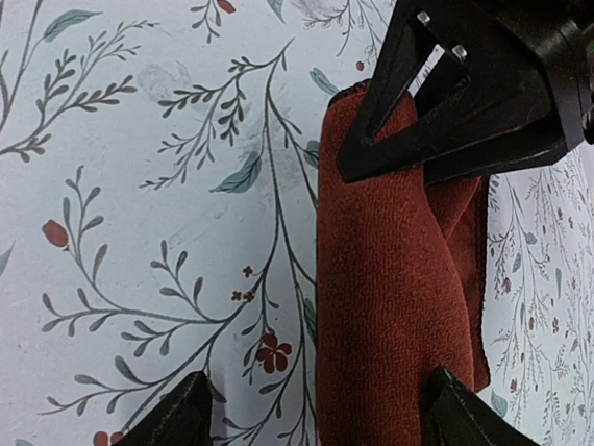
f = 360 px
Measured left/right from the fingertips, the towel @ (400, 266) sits 2.6 centimetres right.
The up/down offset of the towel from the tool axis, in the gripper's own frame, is 2.4 centimetres up.
